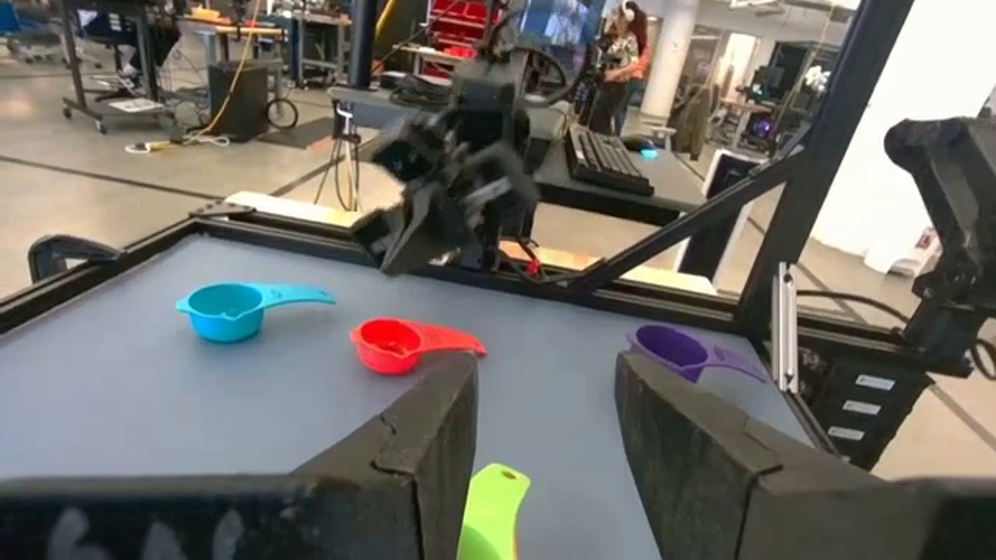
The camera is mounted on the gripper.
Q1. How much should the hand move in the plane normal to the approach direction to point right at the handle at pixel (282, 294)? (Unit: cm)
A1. left: 22.5; down: 12.0

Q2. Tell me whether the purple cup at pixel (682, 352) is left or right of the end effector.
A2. right

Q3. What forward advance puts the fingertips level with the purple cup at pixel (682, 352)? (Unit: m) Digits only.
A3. 0.364

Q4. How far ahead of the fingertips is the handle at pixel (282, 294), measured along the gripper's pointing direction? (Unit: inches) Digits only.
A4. 14.1

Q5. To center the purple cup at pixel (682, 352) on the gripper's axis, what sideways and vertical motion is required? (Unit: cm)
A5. right: 17.2; down: 18.5

